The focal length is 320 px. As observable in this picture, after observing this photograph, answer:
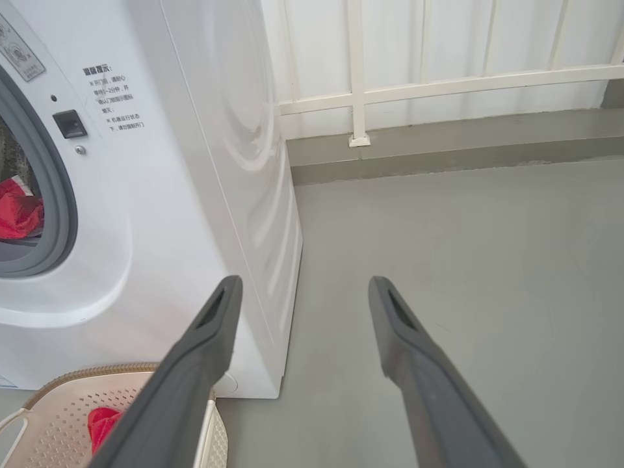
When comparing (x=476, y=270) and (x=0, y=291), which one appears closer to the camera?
(x=0, y=291)

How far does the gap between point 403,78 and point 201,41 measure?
0.912 m

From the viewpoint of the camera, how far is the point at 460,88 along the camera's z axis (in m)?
1.019

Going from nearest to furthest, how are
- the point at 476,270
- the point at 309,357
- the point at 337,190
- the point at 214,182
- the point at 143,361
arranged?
1. the point at 214,182
2. the point at 143,361
3. the point at 309,357
4. the point at 476,270
5. the point at 337,190

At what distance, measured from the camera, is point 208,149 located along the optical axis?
1.001 ft

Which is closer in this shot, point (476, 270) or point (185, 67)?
point (185, 67)

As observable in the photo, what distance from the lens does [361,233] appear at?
2.767 ft

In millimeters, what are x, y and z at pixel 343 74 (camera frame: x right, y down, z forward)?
(102, -518, 1033)

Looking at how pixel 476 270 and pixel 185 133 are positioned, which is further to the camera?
pixel 476 270

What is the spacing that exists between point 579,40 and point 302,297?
3.682 ft

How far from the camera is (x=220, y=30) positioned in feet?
1.128

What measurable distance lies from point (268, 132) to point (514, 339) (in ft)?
1.795

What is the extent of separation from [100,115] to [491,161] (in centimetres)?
106.2

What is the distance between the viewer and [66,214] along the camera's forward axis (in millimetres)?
323

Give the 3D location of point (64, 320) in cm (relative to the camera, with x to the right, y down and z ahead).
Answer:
(-34.3, 12.0, 41.7)

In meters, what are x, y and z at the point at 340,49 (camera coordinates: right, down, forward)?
(0.088, -0.576, 0.988)

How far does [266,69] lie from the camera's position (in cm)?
53.6

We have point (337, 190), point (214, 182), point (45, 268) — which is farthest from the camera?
point (337, 190)

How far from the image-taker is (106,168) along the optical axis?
0.284 meters

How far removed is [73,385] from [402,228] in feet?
2.462

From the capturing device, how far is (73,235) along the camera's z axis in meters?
0.344

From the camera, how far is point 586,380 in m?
0.483

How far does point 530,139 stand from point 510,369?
2.526ft
